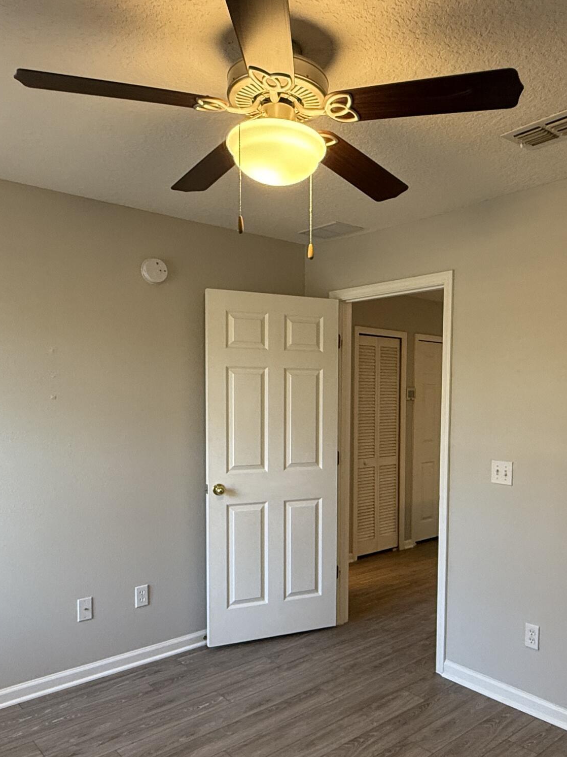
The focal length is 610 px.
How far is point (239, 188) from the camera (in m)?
1.580
